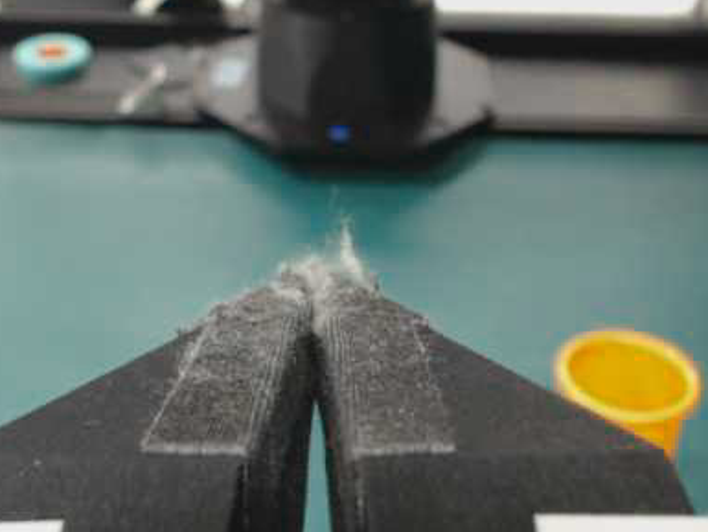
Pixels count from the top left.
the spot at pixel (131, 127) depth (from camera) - 75 cm
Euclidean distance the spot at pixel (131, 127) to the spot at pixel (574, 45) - 32 cm
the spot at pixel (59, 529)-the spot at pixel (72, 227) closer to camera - the spot at pixel (59, 529)
